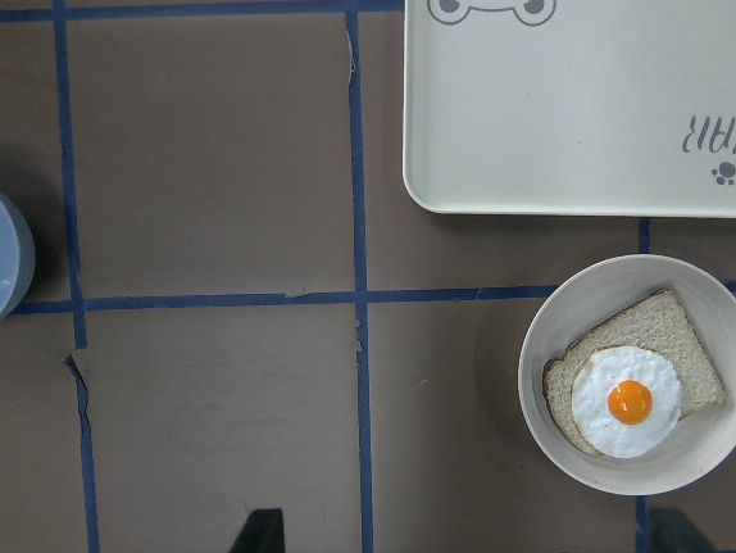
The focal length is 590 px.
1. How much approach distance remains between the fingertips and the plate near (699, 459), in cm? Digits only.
32.5
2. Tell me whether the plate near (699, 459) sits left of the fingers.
no
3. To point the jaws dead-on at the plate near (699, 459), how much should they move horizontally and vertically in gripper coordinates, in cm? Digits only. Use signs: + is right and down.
(22.2, 10.4)
